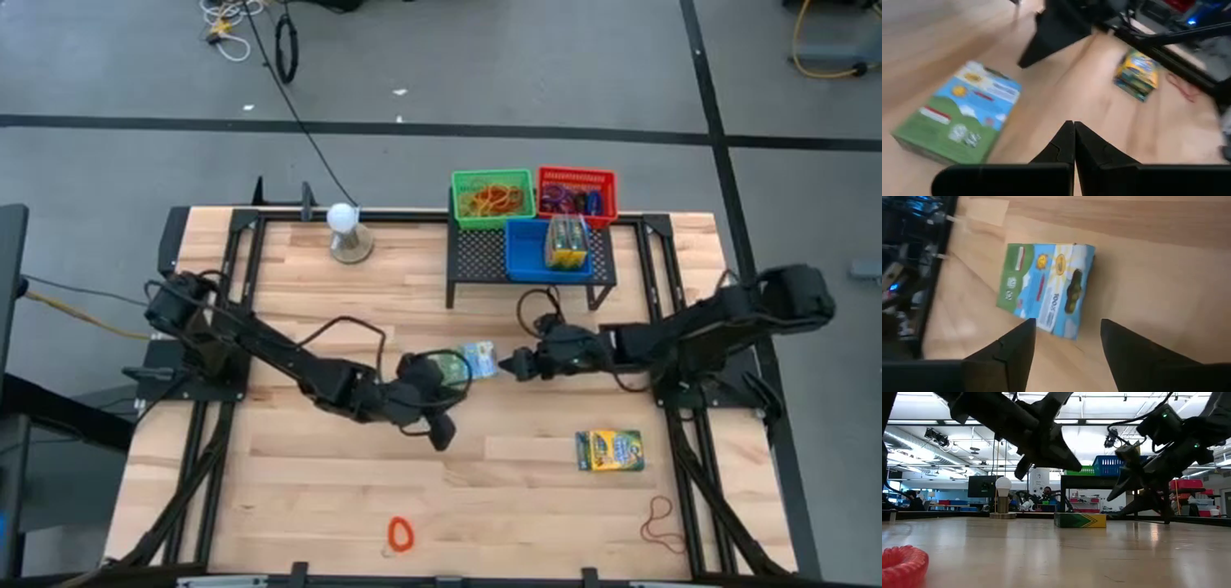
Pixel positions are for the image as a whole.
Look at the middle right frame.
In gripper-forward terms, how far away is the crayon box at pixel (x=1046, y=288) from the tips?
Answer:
4.5 cm
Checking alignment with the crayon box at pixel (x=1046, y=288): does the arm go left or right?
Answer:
left
